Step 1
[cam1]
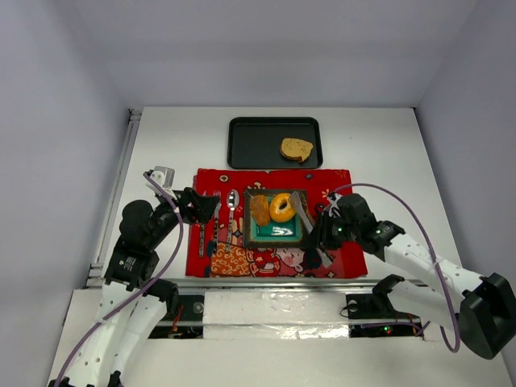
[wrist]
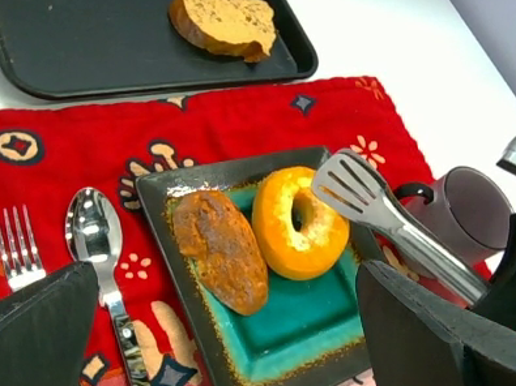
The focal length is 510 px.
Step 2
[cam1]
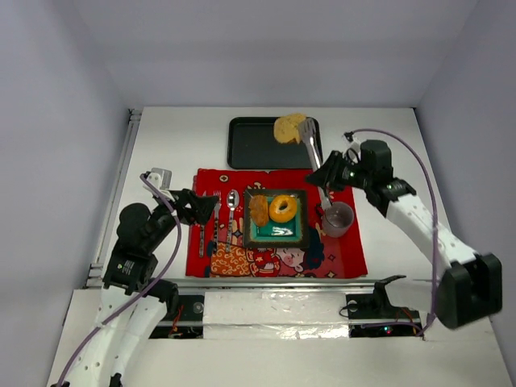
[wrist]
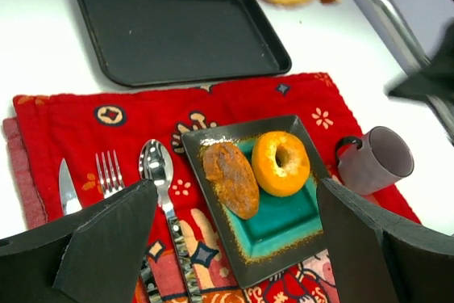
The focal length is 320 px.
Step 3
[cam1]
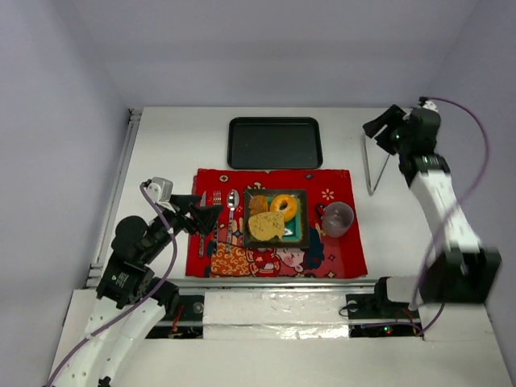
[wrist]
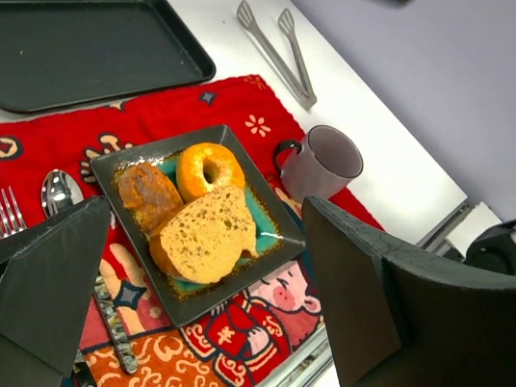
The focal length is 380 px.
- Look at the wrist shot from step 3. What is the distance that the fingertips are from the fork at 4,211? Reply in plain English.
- About 29.6 cm.
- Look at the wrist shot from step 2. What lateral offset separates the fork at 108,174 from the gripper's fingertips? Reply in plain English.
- 15.2 cm to the left to line up with the fork at 108,174.
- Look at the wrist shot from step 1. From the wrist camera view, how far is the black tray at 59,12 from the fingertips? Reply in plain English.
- Around 42.5 cm to the black tray at 59,12.
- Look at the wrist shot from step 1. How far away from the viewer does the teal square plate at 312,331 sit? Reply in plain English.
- About 42.1 cm.
